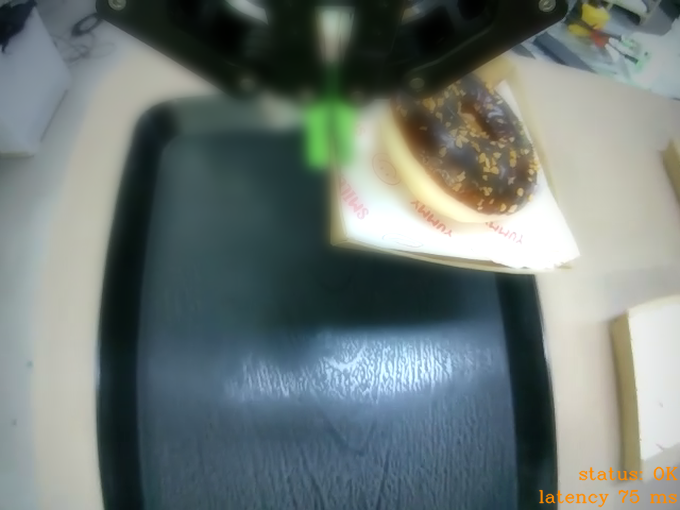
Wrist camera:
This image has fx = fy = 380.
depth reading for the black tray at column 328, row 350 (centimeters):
23.8
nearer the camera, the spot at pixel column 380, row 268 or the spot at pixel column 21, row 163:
spot at pixel column 380, row 268
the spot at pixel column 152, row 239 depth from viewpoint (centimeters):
25.8
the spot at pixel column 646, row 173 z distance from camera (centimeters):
32.7
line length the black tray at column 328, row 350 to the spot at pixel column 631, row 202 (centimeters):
32.9
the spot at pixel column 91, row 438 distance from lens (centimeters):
20.5
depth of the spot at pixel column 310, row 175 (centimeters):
28.3
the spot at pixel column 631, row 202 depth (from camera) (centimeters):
30.8
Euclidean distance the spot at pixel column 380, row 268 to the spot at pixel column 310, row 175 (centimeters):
8.7
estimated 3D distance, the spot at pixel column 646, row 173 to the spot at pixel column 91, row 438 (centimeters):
57.1
